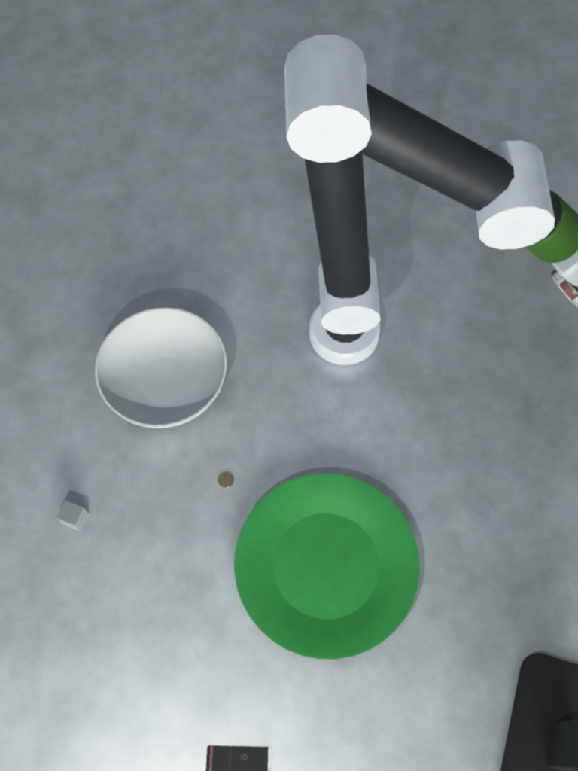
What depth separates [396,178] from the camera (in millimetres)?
1474

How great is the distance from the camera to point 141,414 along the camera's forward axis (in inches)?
50.32

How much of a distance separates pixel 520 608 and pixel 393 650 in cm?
19.0

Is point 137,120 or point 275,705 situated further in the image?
point 137,120

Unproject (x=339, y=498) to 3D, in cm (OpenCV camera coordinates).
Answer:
(7.5, 16.5, 122.9)

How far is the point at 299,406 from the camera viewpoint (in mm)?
1301

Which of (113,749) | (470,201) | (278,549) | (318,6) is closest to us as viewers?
(470,201)

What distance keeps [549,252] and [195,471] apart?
0.59 meters

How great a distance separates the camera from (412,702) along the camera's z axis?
3.695 feet

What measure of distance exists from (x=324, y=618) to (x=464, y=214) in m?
0.72

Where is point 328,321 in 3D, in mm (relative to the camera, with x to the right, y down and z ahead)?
(57, -93, 1209)

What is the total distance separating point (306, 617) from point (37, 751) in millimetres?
396

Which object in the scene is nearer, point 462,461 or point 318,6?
point 462,461

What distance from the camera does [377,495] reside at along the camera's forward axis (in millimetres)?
1221

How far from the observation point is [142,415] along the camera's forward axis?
1276 mm

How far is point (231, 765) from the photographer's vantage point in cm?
109.6

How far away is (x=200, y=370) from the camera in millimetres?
1318
